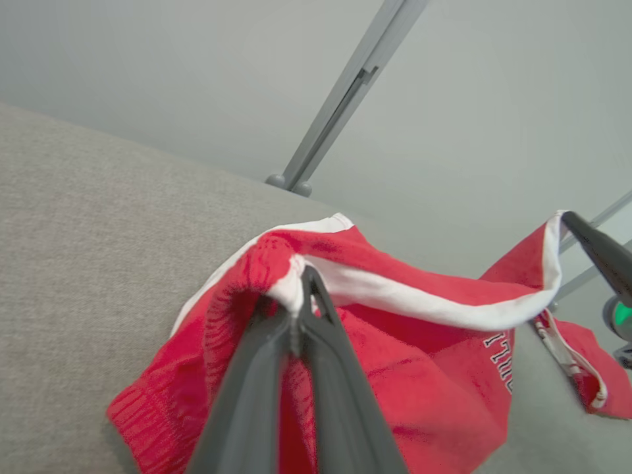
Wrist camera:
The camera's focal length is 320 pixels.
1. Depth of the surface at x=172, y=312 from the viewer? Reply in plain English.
I'd estimate 0.181 m.
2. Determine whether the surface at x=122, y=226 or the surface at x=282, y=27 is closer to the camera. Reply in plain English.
The surface at x=122, y=226.
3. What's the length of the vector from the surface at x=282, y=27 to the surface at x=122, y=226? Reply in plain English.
That's roughly 0.440 m.
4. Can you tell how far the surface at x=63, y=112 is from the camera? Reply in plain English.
Close to 0.489 m.
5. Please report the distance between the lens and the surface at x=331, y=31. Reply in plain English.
Maybe 0.527 m.
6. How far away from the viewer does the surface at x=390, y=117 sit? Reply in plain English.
0.671 m from the camera.
